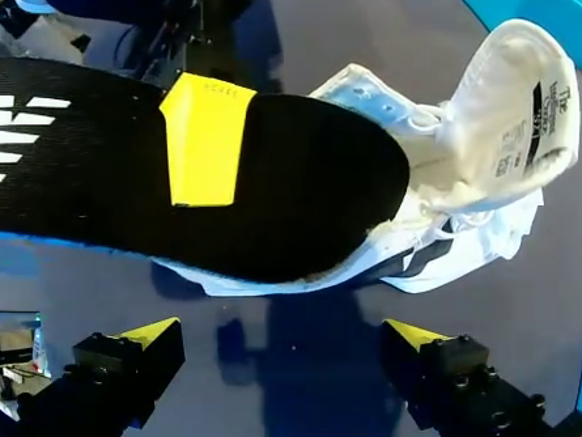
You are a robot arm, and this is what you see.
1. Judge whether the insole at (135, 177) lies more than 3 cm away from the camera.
Yes.
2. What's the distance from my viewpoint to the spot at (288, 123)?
Somewhere near 8.7 cm.
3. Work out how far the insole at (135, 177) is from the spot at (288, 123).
I get 5.1 cm.
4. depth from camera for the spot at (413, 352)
The spot at (413, 352) sits about 7.8 cm away.
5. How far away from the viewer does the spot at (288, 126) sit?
The camera is 8.7 cm from the spot at (288, 126).
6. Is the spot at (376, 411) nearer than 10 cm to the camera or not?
No.
